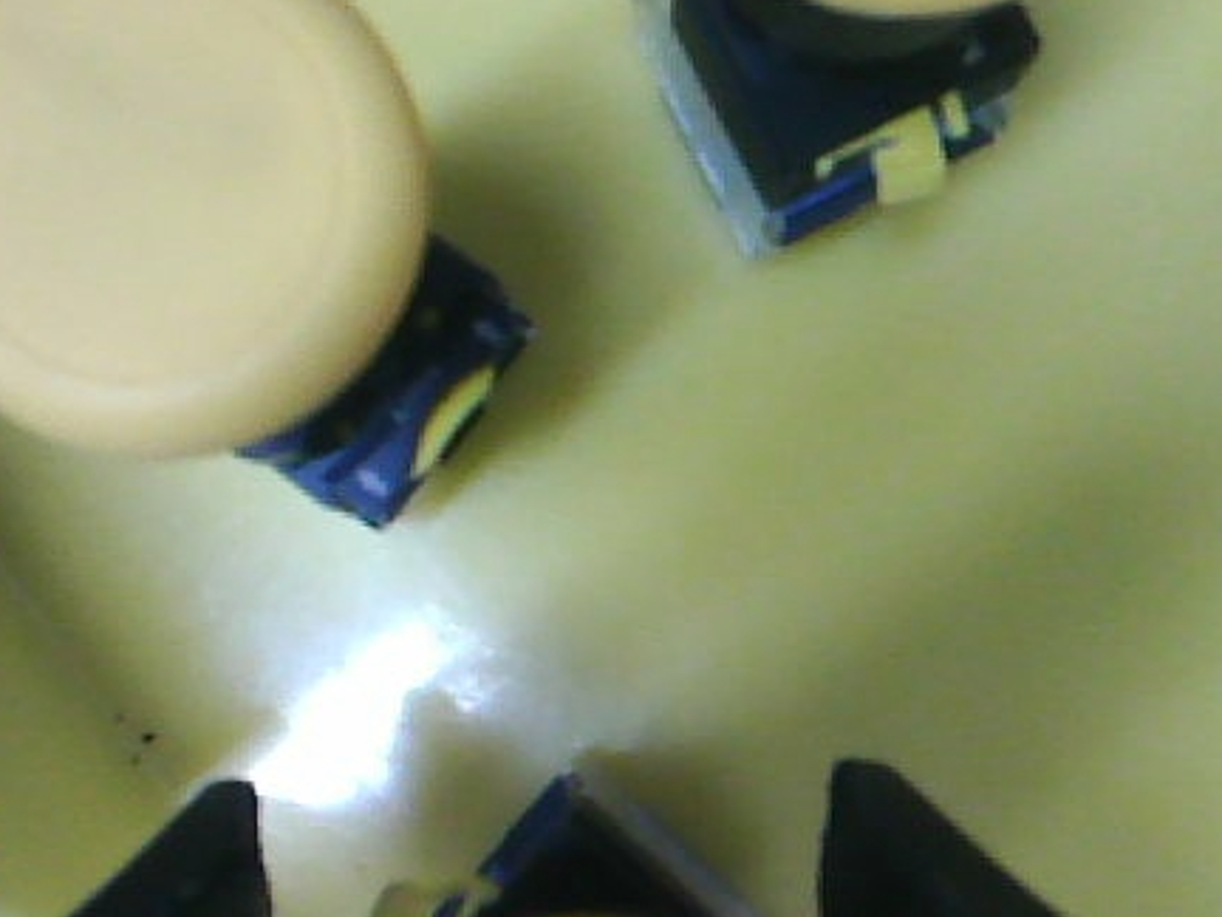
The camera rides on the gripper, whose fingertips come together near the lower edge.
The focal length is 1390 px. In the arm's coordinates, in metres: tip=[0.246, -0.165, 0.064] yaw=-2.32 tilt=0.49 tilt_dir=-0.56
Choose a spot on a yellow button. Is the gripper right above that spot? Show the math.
Yellow button: pixel (162, 165)
Spot straight below the gripper: (575, 881)
Gap right in the image ≈ -0.025 m
Gap up in the image ≈ 0.053 m
Image right, in the arm's axes = (cos(yaw), sin(yaw)) = (cos(-2.32), sin(-2.32)) = (-0.681, -0.732)
Image up, in the arm's axes = (-sin(yaw), cos(yaw)) = (0.732, -0.681)
Move = gap right · image right + gap up · image up = -0.025 · (-0.681, -0.732) + 0.053 · (0.732, -0.681) = (0.056, -0.018) m
Goal = tip + move = (0.246, -0.165) + (0.056, -0.018) = (0.302, -0.183) m
Distance to move = √(0.056² + (-0.018)²) = 0.059 m
Lined up (within 0.02 m)? 0.059 ≥ 0.02, so no
